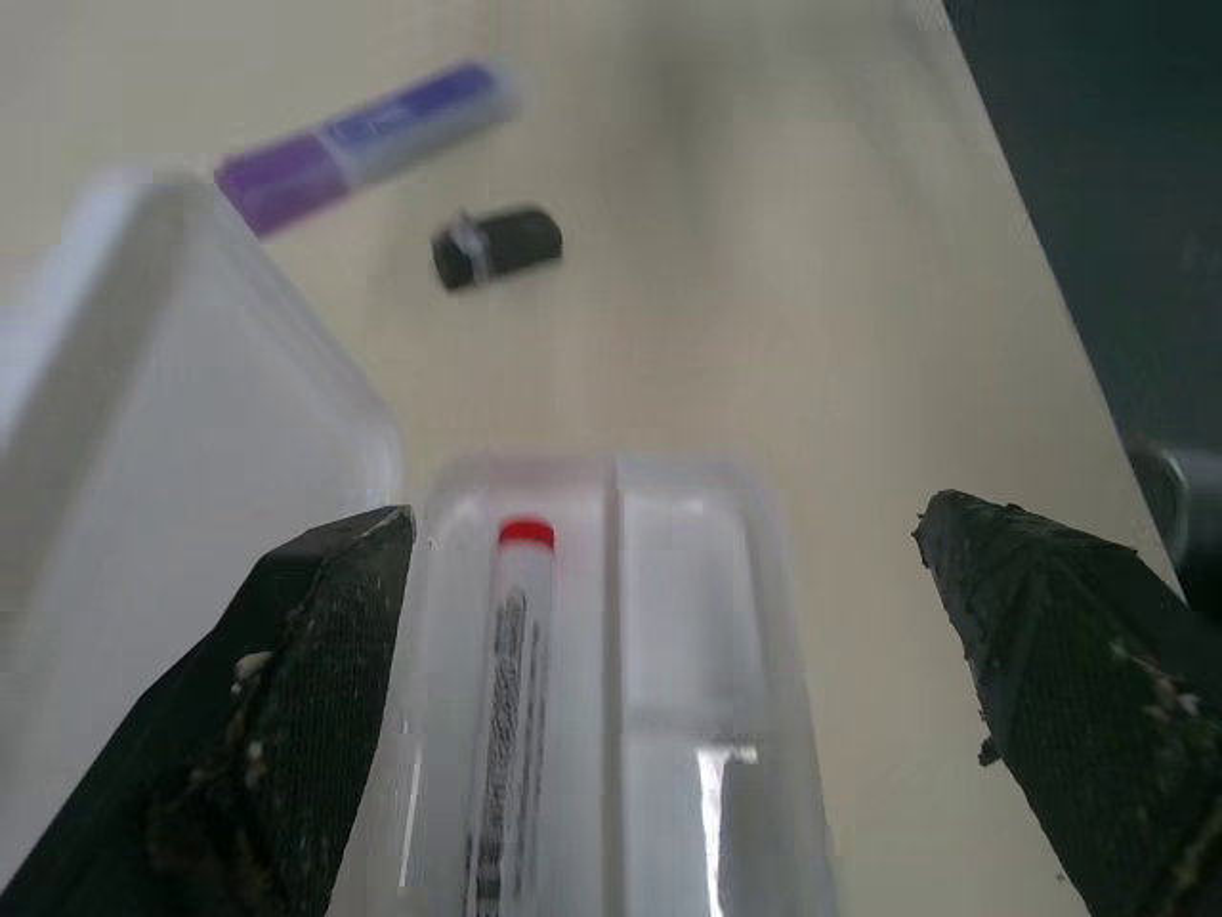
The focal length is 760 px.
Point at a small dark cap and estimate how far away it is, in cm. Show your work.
Pixel: (497, 245)
Edges: (434, 260), (556, 225)
Size in pixels = √((556 − 434)² + (260 − 225)²) = 127 px
Real size ≈ 3.9 cm
Depth = focal length × real size / size in pixels = 760 × 3.9 / 127 = 23.3 cm
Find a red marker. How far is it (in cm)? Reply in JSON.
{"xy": [499, 707], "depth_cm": 16.4}
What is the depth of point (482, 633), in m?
0.172
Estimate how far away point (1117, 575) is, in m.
0.072
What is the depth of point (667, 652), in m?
0.173
